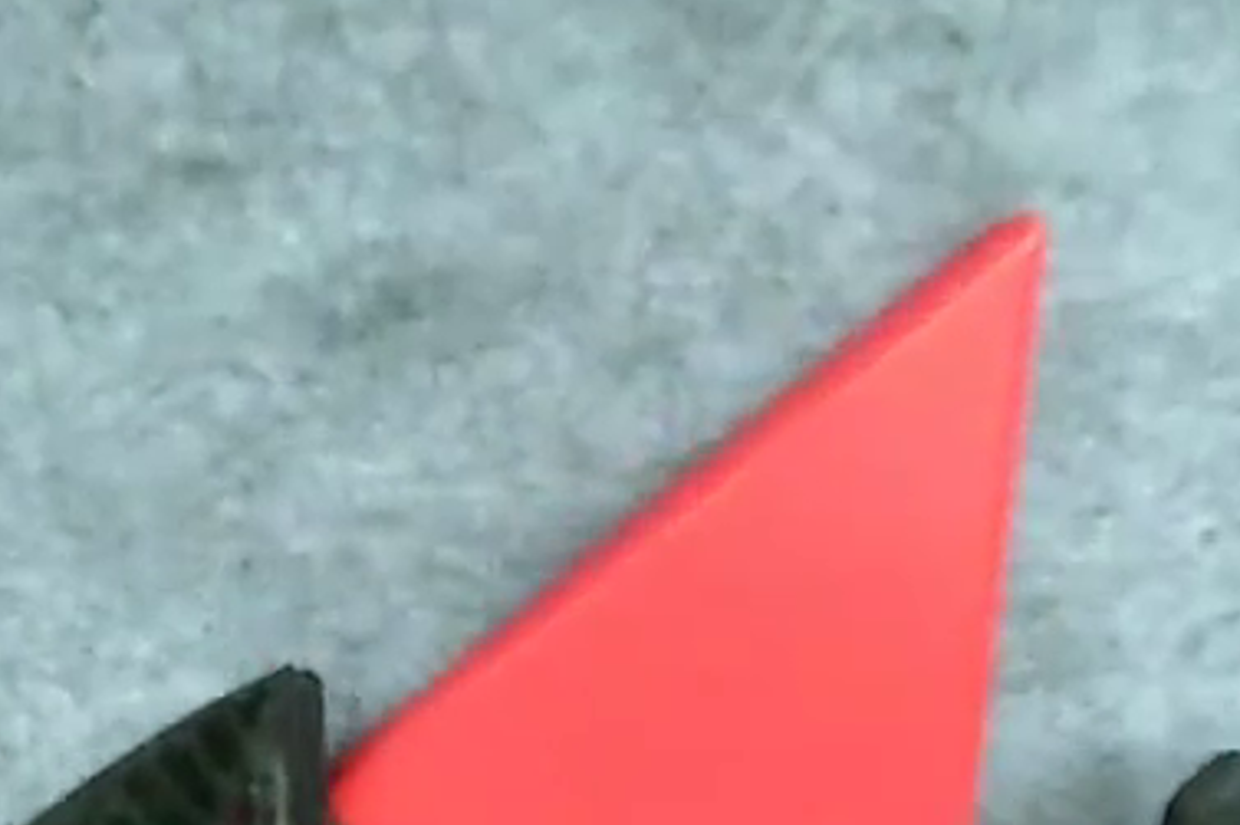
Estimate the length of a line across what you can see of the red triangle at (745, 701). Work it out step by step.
Actual size ≈ 4.0 cm
Opposite edges: (458, 666), (980, 731)
Size in pixels = √((980 − 458)² + (731 − 666)²) = 526 px
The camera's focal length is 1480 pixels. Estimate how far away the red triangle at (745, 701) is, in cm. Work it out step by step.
Distance from the camera = focal length × actual size ÷ size in pixels = 1480 × 4.0 ÷ 526 = 11.3 cm
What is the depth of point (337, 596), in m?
0.120
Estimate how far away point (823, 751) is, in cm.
11.5
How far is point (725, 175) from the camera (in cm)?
10.9
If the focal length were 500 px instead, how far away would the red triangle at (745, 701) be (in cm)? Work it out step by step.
Distance from the camera = focal length × actual size ÷ size in pixels = 500 × 4.0 ÷ 526 = 3.8 cm
